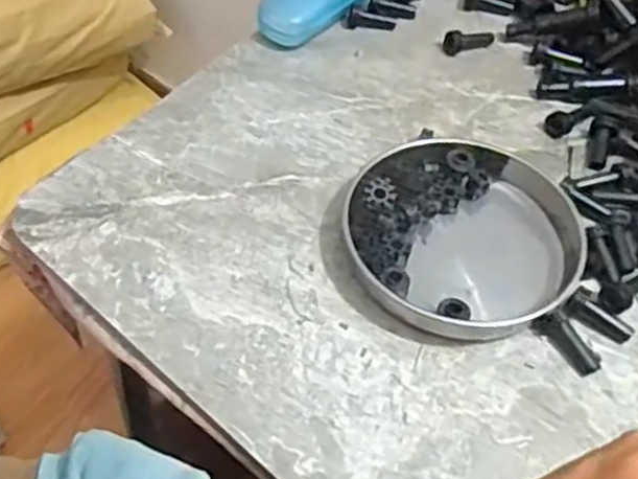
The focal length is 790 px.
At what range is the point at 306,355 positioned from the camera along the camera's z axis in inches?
18.51

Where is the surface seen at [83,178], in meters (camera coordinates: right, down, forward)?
(-0.163, -0.042, 0.525)

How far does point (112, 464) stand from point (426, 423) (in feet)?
0.696

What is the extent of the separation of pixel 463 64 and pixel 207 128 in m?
0.210

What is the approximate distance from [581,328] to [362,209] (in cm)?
14.4

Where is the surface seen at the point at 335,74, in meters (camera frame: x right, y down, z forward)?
(0.010, -0.127, 0.612)

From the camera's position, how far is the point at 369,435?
1.460ft

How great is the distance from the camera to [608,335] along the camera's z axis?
0.497 m

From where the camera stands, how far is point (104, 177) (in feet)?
1.743

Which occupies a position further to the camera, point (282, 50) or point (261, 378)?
point (282, 50)

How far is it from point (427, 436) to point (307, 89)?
0.276 m

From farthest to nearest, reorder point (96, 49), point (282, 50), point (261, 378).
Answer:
1. point (96, 49)
2. point (282, 50)
3. point (261, 378)

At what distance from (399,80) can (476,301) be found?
0.657 feet

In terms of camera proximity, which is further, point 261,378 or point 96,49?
point 96,49

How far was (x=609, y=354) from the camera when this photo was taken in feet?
1.607

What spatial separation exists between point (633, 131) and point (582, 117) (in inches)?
1.34

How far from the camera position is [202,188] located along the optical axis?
1.755 feet

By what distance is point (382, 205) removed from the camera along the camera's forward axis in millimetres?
517

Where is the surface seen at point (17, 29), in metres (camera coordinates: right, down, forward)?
(-0.454, -0.315, 1.120)

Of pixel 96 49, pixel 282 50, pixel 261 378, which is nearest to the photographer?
pixel 261 378

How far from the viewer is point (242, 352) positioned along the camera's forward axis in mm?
465

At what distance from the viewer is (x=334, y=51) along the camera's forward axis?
62.9cm
